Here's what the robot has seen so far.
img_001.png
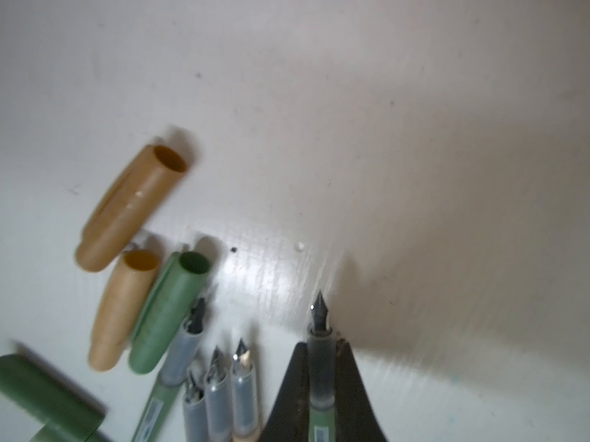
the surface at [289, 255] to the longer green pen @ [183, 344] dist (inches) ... 2
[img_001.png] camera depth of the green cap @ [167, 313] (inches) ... 4
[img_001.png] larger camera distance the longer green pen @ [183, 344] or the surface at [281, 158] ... longer green pen @ [183, 344]
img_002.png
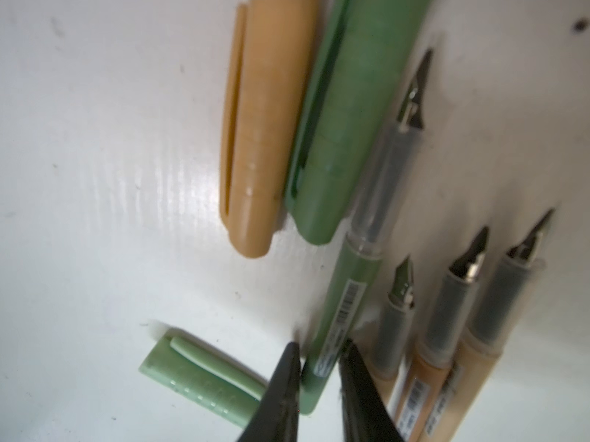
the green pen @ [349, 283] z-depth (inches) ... 3
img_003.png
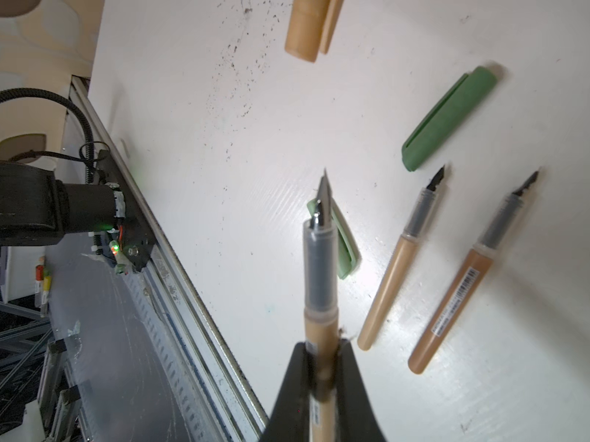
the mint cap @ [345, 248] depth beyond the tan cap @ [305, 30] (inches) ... 3
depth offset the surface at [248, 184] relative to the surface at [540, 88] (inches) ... 5
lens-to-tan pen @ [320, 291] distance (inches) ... 3
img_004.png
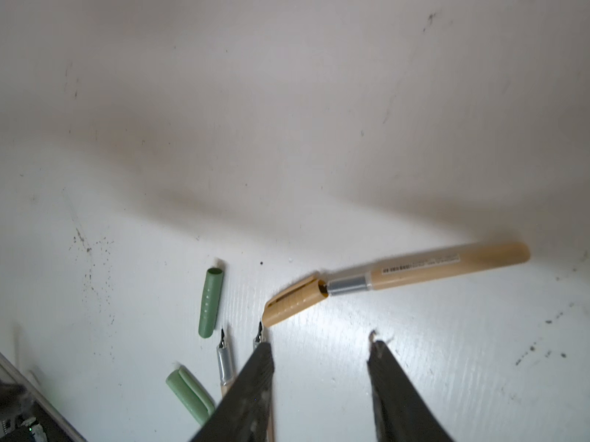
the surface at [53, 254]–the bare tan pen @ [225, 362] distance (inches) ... 12
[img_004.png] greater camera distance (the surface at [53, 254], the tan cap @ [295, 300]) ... surface at [53, 254]
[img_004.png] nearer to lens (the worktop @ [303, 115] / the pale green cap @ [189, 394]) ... worktop
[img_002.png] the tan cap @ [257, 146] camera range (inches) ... 2
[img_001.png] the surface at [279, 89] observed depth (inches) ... 3
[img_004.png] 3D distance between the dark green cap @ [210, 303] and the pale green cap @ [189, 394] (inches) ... 4
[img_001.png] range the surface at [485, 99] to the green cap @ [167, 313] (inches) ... 5
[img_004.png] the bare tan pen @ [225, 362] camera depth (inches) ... 9
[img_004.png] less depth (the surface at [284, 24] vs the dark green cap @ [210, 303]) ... surface at [284, 24]
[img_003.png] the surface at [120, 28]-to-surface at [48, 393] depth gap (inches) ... 12
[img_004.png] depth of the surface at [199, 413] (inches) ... 9
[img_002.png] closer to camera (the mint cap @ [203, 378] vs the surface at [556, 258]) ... surface at [556, 258]
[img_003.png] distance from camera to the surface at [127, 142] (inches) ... 16
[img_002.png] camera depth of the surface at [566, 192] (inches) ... 2
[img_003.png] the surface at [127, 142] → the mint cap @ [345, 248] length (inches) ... 15
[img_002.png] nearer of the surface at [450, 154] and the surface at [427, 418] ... surface at [450, 154]
